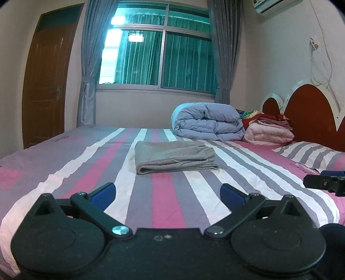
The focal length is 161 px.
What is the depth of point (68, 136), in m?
0.845
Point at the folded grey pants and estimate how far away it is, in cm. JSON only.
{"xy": [174, 159], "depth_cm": 50.7}
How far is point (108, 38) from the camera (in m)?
1.677
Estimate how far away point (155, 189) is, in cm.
37.5
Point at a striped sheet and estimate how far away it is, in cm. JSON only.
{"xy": [163, 206], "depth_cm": 30.2}
